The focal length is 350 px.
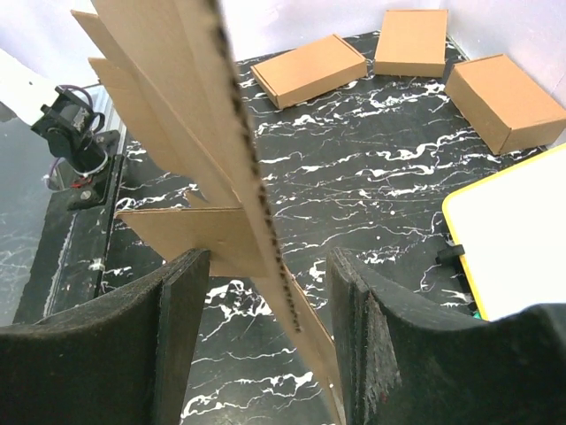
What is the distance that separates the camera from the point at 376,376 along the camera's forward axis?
0.256ft

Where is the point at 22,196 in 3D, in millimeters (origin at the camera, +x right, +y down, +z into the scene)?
(-501, -38, 659)

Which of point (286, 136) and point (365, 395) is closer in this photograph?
point (365, 395)

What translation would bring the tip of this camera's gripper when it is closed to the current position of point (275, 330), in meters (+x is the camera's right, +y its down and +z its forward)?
(-0.002, 0.127, 0.286)

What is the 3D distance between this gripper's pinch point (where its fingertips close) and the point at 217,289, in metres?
0.352

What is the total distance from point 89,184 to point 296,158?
0.383 metres

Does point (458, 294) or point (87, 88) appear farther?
point (87, 88)

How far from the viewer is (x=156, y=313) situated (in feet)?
0.292

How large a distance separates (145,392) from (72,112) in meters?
0.601

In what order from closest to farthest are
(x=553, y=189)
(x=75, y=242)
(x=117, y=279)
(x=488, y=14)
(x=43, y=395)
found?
(x=43, y=395) → (x=553, y=189) → (x=117, y=279) → (x=75, y=242) → (x=488, y=14)

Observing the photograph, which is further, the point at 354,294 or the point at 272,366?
the point at 272,366

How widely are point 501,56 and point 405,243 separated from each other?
403 mm

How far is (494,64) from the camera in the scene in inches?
23.34

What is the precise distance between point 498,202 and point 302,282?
0.867 ft

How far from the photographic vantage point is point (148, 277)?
0.345ft

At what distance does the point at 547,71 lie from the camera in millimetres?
531

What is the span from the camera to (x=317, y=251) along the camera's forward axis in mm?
492

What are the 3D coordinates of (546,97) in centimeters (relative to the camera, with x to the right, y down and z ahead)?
(40.4, -18.1, 52.9)

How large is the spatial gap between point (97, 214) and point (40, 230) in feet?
0.341

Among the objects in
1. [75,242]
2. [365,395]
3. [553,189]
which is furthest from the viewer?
[75,242]

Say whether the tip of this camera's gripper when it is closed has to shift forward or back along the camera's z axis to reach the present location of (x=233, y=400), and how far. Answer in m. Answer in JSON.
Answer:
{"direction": "forward", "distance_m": 0.247}

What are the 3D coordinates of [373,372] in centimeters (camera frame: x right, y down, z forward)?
(2.1, 3.6, 8.0)

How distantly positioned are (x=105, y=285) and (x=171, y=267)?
1.522 feet

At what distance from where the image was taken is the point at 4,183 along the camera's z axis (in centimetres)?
69.0

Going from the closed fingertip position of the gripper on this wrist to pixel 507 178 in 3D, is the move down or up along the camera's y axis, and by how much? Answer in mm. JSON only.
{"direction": "up", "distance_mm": 63}

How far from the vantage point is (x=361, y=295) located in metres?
0.092

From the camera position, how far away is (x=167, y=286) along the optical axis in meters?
0.098
